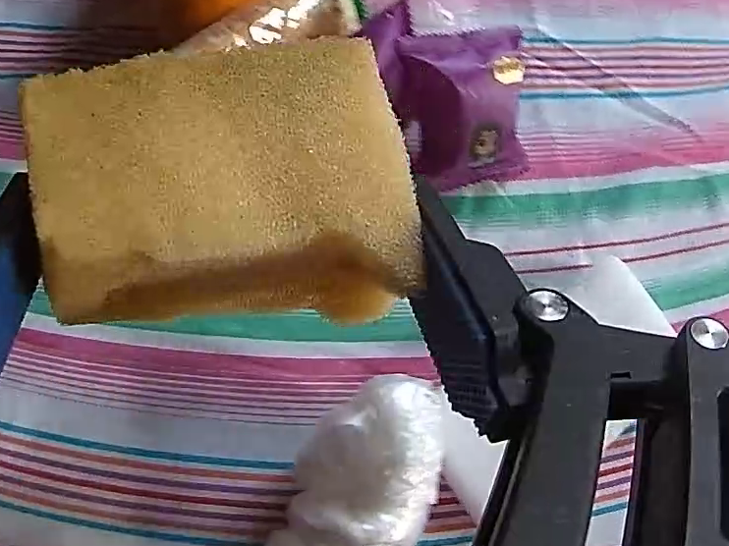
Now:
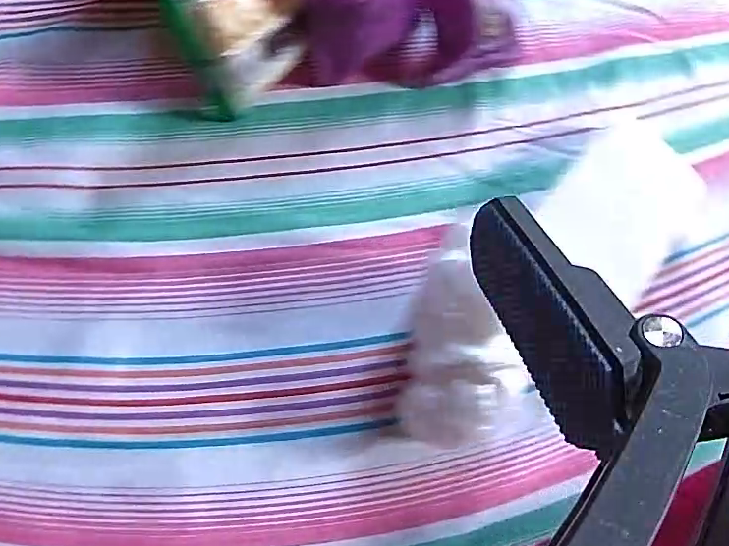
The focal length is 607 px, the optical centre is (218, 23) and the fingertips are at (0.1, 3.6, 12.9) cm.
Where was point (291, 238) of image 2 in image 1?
[211, 344]
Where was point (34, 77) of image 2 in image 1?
out of view
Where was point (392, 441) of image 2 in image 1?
out of view
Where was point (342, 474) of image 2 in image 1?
out of view
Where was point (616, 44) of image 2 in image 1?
[637, 164]
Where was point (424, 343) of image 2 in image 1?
[307, 495]
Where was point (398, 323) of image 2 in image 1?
[293, 456]
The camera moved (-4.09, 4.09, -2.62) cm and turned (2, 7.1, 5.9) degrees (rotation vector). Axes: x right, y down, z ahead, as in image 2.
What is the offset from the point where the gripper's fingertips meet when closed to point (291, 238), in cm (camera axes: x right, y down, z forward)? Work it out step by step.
In image 1: (211, 344)
Lens distortion: too large to triangulate
Depth by eye ≈ 21.1 cm
Right of the camera ≈ 2.7 cm
Down from the camera ≈ 7.9 cm
From the fingertips = (right, down, depth) − fingertips = (2.7, 7.9, 21.1) − (0.1, 3.6, 12.9) = (2.6, 4.3, 8.2) cm
Between the fingers? no
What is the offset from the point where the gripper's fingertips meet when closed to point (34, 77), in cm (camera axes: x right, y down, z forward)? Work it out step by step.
In image 1: out of view, so can't triangulate
Depth by eye ≈ 26.2 cm
Right of the camera ≈ -8.2 cm
Down from the camera ≈ 2.4 cm
From the fingertips = (right, down, depth) − fingertips = (-8.2, 2.4, 26.2) − (0.1, 3.6, 12.9) = (-8.3, -1.2, 13.3) cm
Between the fingers? no
